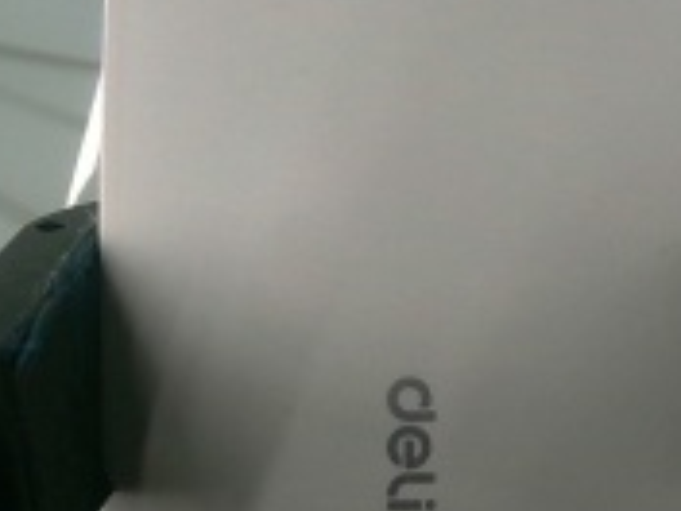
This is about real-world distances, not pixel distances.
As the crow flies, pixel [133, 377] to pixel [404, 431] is three centimetres.
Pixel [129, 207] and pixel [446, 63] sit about four centimetres from each other.
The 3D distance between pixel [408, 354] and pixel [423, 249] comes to one centimetre.
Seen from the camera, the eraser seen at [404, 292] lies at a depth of nine centimetres.
